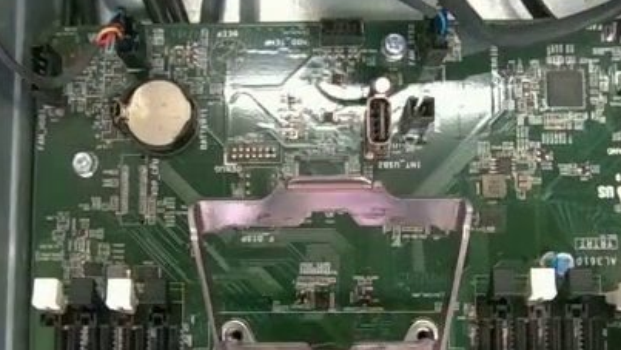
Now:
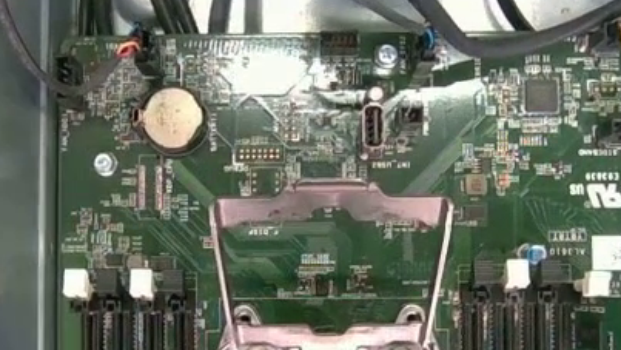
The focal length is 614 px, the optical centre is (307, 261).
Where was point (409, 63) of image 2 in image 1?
[418, 54]
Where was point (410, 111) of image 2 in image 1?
[420, 104]
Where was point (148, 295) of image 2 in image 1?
[127, 307]
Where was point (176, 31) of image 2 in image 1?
[165, 21]
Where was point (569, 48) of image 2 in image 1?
[595, 37]
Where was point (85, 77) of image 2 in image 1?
[64, 69]
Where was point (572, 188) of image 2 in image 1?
[601, 191]
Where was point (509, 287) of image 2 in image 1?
[533, 299]
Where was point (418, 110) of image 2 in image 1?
[429, 103]
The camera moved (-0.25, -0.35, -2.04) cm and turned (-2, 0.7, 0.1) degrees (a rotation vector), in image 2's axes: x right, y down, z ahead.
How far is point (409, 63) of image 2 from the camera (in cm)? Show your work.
Match in image 1: (418, 54)
Lens distortion: small
Corrected for the turn = (418, 54) rotated by (2, -0.7, -0.1) degrees = (411, 30)
Parallax in y = 30 − 63 = -33 px
Pixels from centre = 30 − 261 = -231 px
Depth = (focal length × move down − pixels from centre × move ahead) ÷ parallax = (614 × (-0.35) − (-231) × (-2.04)) ÷ (-33) = (-214.9 − 471.24) ÷ (-33) = -686.14 ÷ (-33) = 20.8 cm
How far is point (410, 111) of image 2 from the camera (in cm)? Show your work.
Match in image 1: (420, 104)
Lens distortion: small
Corrected for the turn = (420, 104) rotated by (2, -0.7, -0.1) degrees = (413, 81)
Parallax in y = 81 − 111 = -30 px
Pixels from centre = 81 − 261 = -180 px
Depth = (focal length × move down − pixels from centre × move ahead) ÷ parallax = (614 × (-0.35) − (-180) × (-2.04)) ÷ (-30) = (-214.9 − 367.2) ÷ (-30) = -582.1 ÷ (-30) = 19.4 cm
